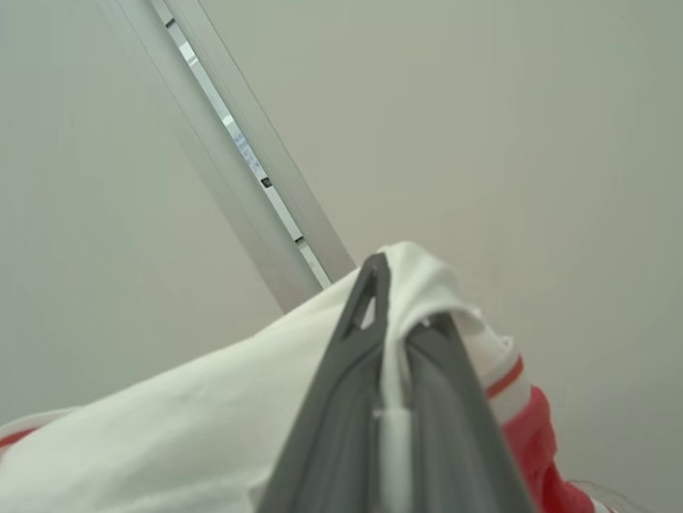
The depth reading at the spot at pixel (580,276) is thirty centimetres.
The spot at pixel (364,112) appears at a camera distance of thirty-two centimetres.
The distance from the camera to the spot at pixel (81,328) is forty-five centimetres.
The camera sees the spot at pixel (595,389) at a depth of thirty-three centimetres.
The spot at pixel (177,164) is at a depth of thirty-nine centimetres.
